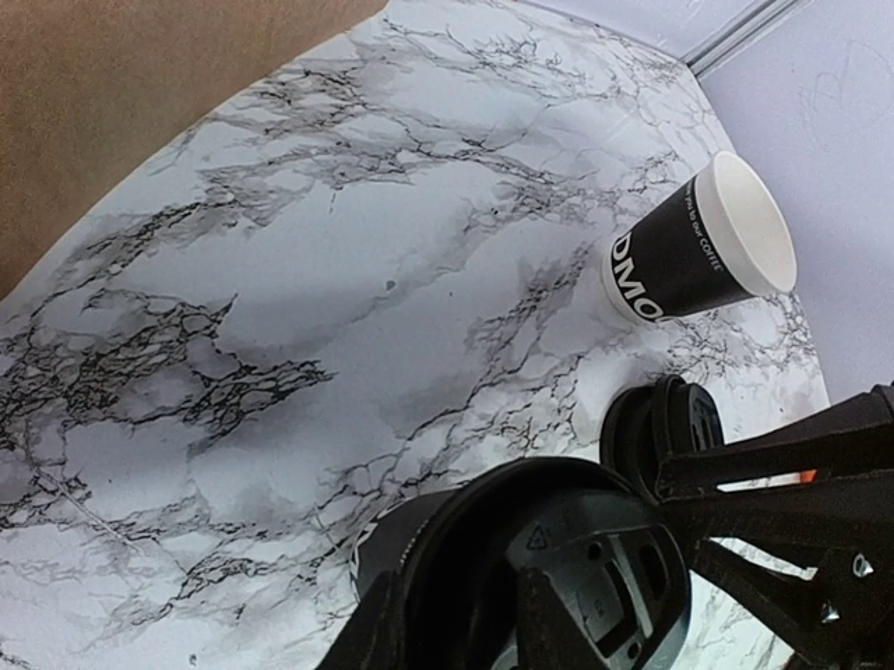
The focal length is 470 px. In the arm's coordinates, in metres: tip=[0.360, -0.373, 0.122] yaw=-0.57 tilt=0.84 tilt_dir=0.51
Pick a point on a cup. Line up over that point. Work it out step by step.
Cup: at (713, 247)
Going straight down, the gripper lands at: (459, 589)
Offset right in the image ≈ 0.165 m
Offset up in the image ≈ 0.133 m
Image right, in the arm's axes = (cos(yaw), sin(yaw)) = (cos(-0.57), sin(-0.57)) = (0.842, -0.540)
Image up, in the arm's axes = (-sin(yaw), cos(yaw)) = (0.540, 0.842)
Move = offset right * image right + offset up * image up = 0.165 * (0.842, -0.540) + 0.133 * (0.540, 0.842) = (0.211, 0.023) m
Target = tip + move = (0.360, -0.373) + (0.211, 0.023) = (0.571, -0.350) m
Length of the move = sqrt(0.211^2 + 0.023^2) = 0.212 m
Already lined up (within 0.02 m)? 0.212 >= 0.02, so no
